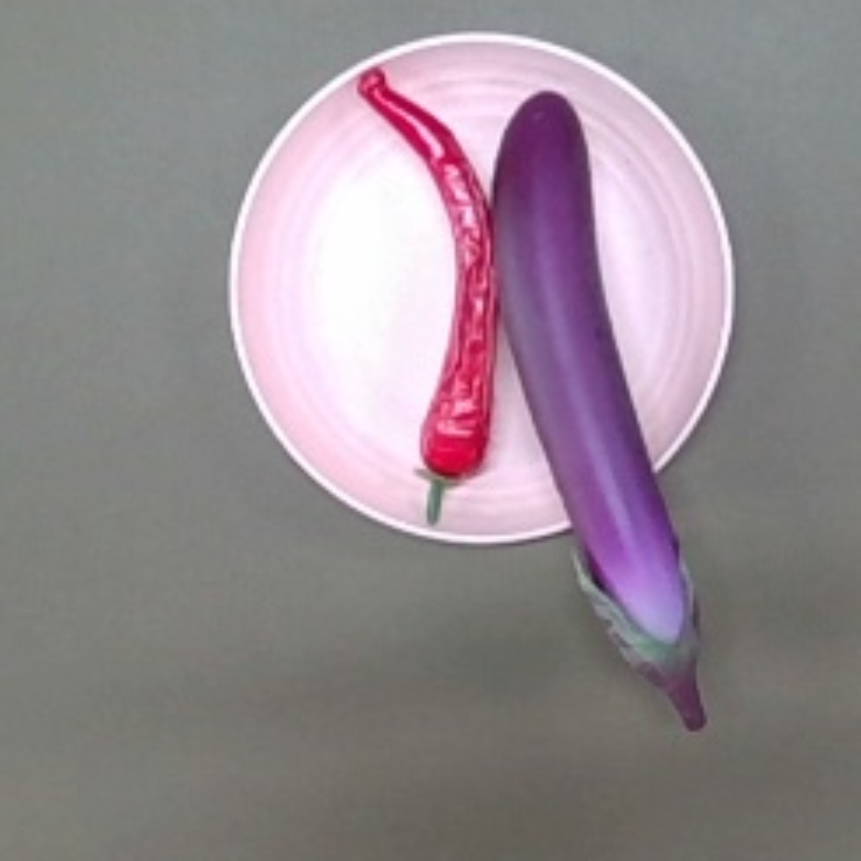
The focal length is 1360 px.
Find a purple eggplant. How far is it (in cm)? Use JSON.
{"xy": [544, 180], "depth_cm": 50.2}
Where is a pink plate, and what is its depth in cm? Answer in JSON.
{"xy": [341, 257], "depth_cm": 54.4}
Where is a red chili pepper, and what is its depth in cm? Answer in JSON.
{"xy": [460, 421], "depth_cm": 54.0}
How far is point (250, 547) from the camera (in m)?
0.57
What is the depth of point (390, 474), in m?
0.55
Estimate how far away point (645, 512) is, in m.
0.50
